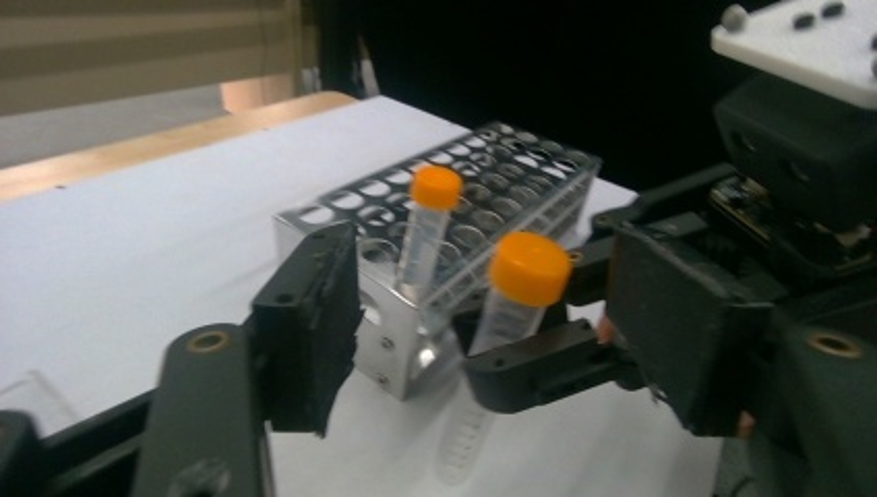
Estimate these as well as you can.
Prompt: distance from camera to the orange cap at [530, 266]?
Response: 4.5 in

Prompt: Edge to edge, how wide is the orange cap at [530, 266]?
Response: 0.8 in

